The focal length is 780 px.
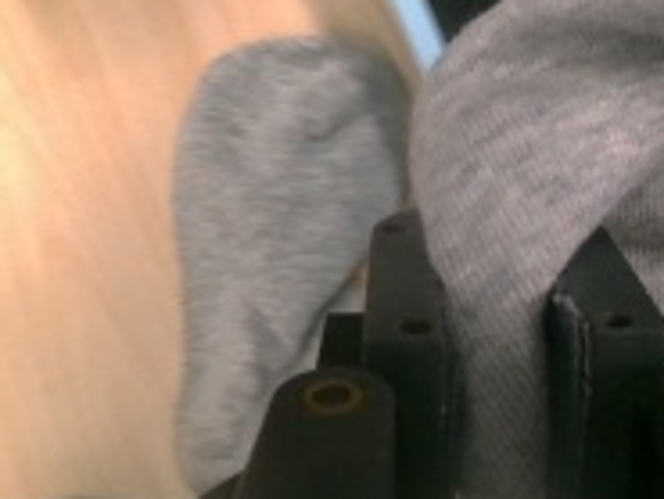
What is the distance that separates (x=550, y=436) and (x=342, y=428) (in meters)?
0.03

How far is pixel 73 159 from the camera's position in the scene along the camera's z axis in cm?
25.3

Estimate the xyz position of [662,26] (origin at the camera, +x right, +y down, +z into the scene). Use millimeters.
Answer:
(36, -25, 82)

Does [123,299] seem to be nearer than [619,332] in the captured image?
No

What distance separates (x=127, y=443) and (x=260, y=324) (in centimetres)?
5.7

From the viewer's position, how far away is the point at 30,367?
255 millimetres

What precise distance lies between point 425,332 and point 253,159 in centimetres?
16.4

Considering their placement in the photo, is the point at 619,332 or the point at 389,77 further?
the point at 389,77

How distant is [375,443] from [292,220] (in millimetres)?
172

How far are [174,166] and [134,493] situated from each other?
0.10 metres

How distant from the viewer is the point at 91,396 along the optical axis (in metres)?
0.25

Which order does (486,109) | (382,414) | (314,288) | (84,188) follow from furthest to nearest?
(84,188) → (314,288) → (486,109) → (382,414)

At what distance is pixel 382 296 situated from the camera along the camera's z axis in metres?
0.09

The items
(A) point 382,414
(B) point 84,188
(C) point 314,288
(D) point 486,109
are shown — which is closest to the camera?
(A) point 382,414

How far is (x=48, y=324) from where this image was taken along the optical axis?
0.25 meters

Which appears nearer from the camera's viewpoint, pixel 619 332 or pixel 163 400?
pixel 619 332

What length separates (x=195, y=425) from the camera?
24.7 centimetres

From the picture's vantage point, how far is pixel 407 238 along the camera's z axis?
0.10m

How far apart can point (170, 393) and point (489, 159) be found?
180mm

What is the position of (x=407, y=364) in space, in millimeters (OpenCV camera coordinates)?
(8, 11, 78)

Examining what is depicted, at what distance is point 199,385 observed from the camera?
246mm

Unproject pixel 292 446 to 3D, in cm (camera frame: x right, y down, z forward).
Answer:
(-0.3, 1.6, 6.6)

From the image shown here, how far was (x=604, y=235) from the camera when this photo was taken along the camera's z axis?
0.10m
